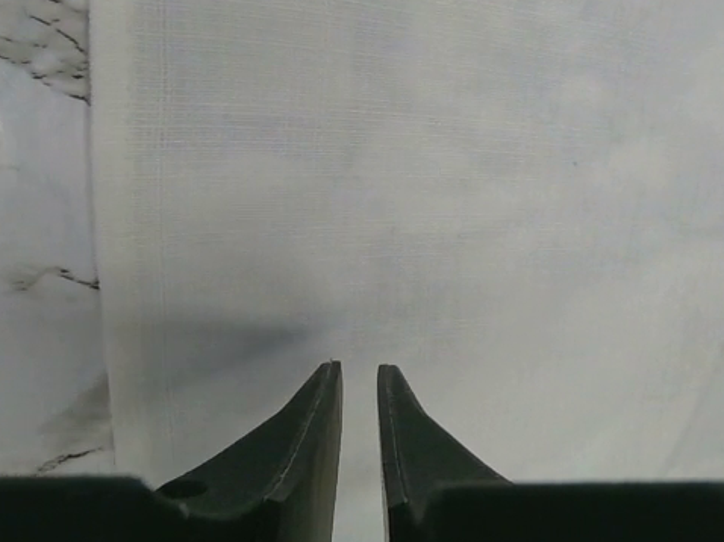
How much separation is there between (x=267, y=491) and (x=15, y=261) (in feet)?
0.30

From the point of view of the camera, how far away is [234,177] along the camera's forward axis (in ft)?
0.48

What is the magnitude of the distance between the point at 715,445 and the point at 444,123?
0.22 m

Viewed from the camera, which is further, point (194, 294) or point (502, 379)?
point (502, 379)

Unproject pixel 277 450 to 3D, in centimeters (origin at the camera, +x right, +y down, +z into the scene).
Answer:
(-1.3, 2.7, 8.9)

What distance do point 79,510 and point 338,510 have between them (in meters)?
0.17

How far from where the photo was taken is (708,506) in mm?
31

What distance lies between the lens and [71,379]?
0.463 feet

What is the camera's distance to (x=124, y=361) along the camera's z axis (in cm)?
14.5

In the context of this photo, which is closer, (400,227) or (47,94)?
(47,94)

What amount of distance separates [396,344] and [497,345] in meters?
0.04

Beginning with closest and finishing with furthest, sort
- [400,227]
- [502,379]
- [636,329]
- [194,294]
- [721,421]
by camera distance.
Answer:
[194,294], [400,227], [502,379], [636,329], [721,421]

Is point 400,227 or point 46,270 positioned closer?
point 46,270

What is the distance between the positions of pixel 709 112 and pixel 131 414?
0.22m

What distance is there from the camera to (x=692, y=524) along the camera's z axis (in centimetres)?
3.0

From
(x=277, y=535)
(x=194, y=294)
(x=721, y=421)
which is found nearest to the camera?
(x=277, y=535)

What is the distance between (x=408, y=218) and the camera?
17.0 centimetres

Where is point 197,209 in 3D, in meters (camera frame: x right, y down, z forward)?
(-0.039, -0.015, 0.145)

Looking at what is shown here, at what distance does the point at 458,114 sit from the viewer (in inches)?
6.64

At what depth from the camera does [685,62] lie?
20.2 cm

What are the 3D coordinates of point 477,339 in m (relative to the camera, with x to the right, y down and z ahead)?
(0.038, 0.023, 0.192)

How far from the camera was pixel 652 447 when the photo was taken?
0.25 metres

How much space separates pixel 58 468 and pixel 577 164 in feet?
0.57
